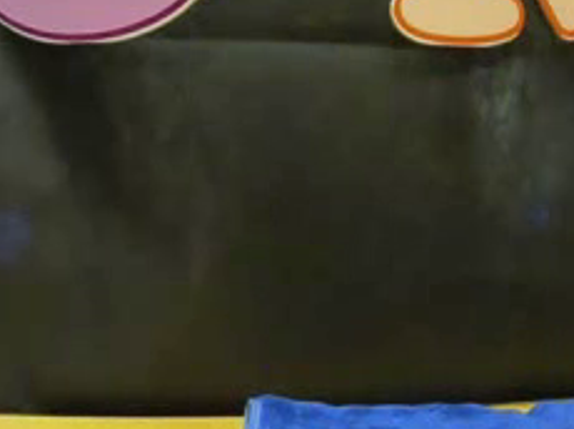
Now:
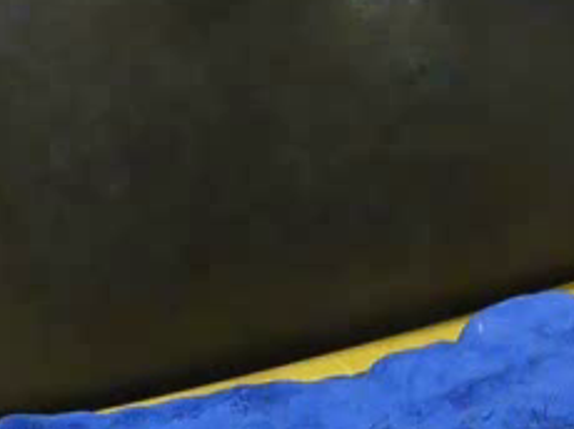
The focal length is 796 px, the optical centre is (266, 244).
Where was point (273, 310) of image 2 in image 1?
[452, 361]
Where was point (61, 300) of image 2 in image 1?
[300, 322]
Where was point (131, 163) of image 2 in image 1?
[383, 231]
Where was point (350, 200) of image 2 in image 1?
[529, 290]
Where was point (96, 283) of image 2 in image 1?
[331, 314]
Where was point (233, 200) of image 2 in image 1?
[448, 274]
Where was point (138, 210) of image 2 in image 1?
[379, 267]
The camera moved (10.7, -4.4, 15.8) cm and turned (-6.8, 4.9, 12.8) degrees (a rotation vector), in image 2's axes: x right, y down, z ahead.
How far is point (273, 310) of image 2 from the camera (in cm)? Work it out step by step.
Same point in image 1: (452, 361)
Lens distortion: too large to triangulate
Depth by eye ≈ 50.6 cm
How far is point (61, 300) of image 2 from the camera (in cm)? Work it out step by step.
Same point in image 1: (300, 322)
Lens distortion: too large to triangulate
Depth by eye ≈ 48.1 cm
